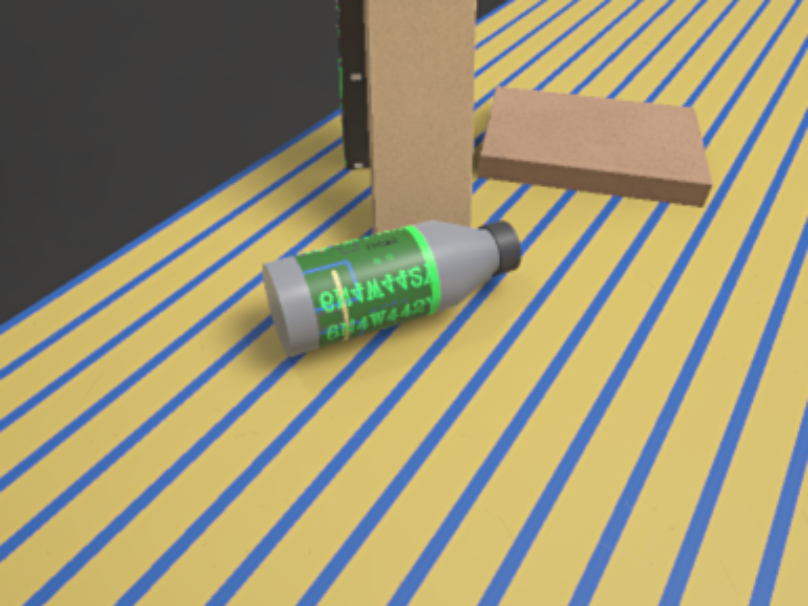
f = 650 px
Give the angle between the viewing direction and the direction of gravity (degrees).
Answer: Approximately 45 deg
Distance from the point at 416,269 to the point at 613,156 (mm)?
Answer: Approximately 207 mm
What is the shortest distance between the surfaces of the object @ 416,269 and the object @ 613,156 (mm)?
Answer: Approximately 91 mm
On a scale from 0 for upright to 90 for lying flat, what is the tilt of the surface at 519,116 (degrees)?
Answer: Approximately 90 deg
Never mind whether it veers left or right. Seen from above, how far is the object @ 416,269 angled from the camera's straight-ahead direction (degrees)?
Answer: Approximately 64 deg
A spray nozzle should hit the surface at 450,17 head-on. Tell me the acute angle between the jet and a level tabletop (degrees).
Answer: Approximately 21 deg
